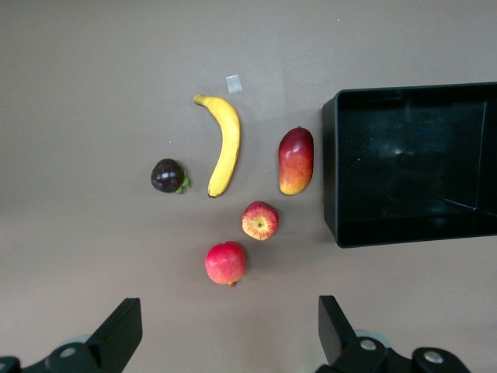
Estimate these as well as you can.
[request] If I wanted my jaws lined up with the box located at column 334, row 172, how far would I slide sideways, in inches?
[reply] 5.7 to the right
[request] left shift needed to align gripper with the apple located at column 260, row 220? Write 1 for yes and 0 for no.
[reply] 0
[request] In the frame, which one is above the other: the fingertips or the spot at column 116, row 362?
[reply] the fingertips
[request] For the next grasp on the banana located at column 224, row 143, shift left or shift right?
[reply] left
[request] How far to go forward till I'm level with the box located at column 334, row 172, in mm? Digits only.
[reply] 334
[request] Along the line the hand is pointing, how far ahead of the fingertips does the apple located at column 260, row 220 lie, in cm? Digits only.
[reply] 37.6
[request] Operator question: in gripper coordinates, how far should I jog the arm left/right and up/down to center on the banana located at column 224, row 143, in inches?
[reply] 1.5 to the left and 4.4 up
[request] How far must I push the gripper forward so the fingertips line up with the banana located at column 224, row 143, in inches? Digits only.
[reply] 15.4
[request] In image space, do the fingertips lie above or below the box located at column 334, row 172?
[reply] below
